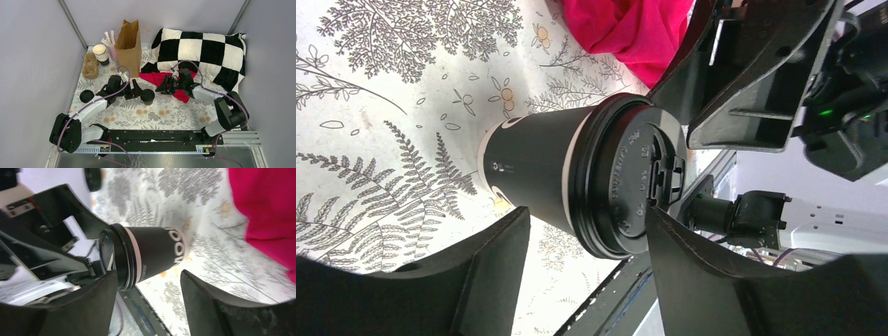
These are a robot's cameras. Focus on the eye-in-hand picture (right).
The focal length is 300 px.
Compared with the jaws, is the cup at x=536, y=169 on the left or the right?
left
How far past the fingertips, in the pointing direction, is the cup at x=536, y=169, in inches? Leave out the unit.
0.7
